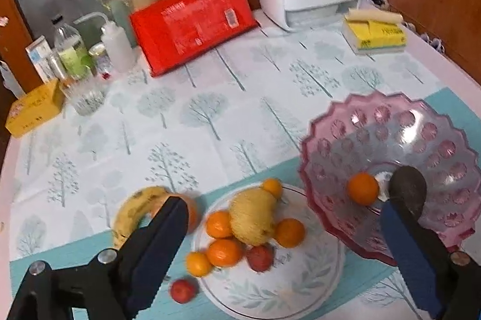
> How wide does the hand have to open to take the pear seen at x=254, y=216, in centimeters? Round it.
6 cm
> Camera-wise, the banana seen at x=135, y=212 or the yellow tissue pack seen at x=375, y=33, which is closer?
the banana
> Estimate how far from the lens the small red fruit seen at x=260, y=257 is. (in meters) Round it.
0.31 m
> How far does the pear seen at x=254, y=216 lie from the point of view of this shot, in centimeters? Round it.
31 cm
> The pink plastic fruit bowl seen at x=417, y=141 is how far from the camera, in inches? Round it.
16 in
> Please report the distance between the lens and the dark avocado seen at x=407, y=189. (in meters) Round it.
0.33 m
